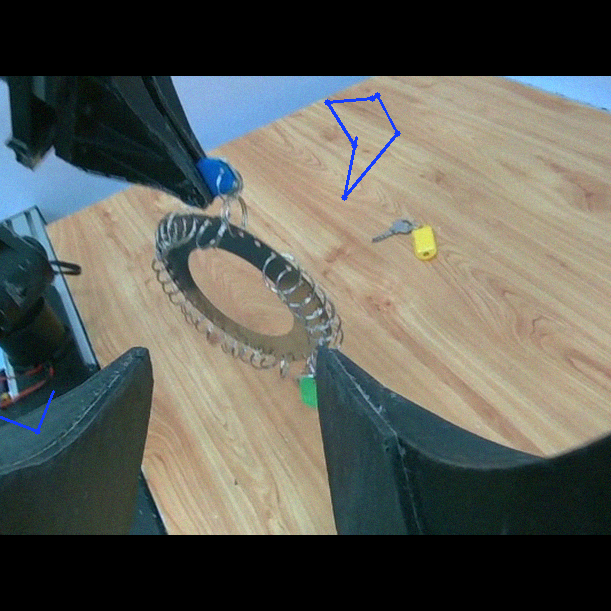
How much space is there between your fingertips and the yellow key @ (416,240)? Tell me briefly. It's 0.441 m.
